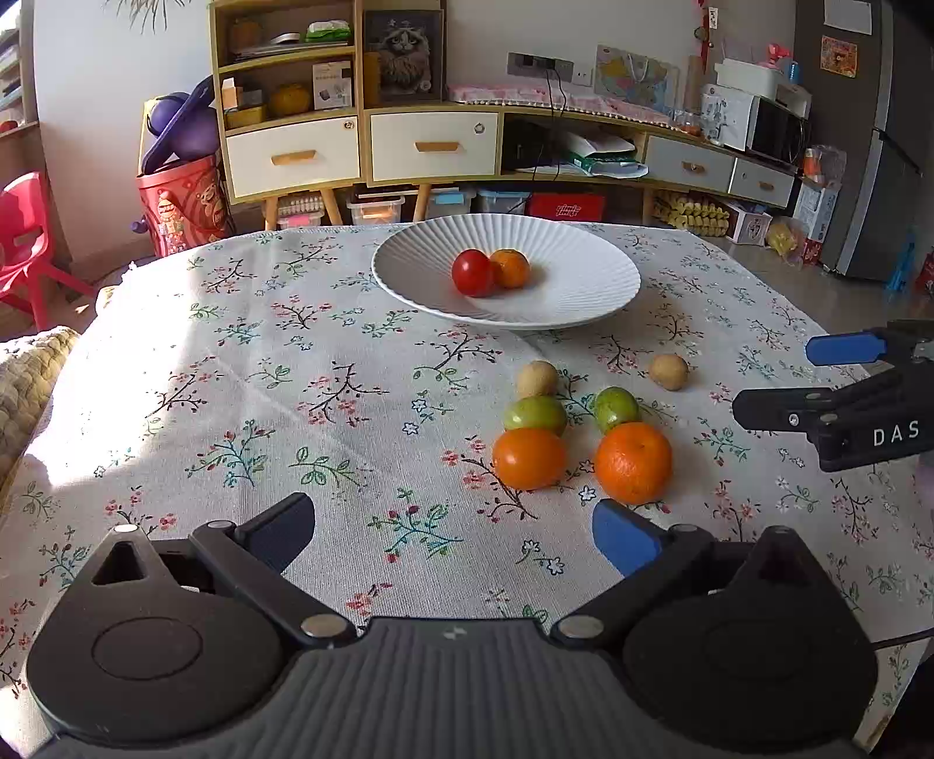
<question>How much is the width of the smooth orange fruit at (530, 457)? (Unit: metres) No need to be exact. Format: JSON</question>
<answer>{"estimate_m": 0.04}</answer>
<question>teleop here, will the red tomato at (471, 272) fit between the pads at 0.08m open? Format: JSON</question>
<answer>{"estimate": true}</answer>
<question>Depth-wise, which is further back, the red tomato at (471, 272) or the smooth orange fruit at (530, 457)? Format: JSON</question>
<answer>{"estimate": "red tomato"}</answer>
